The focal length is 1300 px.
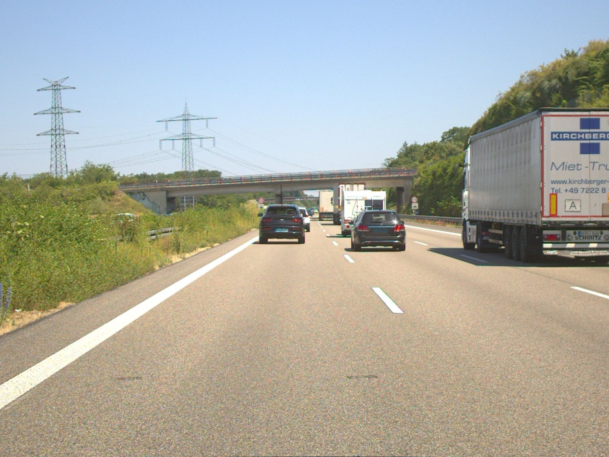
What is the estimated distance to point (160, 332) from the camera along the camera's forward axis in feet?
52.6

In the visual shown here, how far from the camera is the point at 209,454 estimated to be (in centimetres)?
816

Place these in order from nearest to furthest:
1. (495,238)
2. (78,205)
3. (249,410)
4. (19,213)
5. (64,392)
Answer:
(249,410) < (64,392) < (19,213) < (78,205) < (495,238)

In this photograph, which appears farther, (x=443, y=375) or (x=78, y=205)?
(x=78, y=205)

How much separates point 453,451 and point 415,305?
1197 centimetres

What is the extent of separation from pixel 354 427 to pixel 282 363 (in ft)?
12.8

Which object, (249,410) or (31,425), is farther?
(249,410)

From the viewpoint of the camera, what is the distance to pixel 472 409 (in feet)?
32.6

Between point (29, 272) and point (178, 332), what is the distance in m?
5.04

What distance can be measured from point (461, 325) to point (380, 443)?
8.69m

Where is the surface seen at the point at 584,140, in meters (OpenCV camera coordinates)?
(6.91, -2.16, 32.11)

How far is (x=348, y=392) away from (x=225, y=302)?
33.4ft

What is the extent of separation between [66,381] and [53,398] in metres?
1.05

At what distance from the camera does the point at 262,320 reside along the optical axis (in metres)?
17.6

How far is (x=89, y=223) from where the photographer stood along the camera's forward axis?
1058 inches

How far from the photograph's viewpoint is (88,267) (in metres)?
22.8

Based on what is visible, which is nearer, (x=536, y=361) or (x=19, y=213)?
(x=536, y=361)

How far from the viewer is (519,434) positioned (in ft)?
29.0

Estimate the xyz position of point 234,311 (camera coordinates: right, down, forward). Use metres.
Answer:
(-1.03, 1.21, 19.11)

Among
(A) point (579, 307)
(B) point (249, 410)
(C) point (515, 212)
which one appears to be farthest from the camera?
(C) point (515, 212)

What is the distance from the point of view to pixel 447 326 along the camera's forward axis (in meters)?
17.0

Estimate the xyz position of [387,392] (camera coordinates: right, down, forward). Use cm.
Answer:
(70, 136, 1088)

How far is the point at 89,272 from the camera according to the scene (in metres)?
22.8
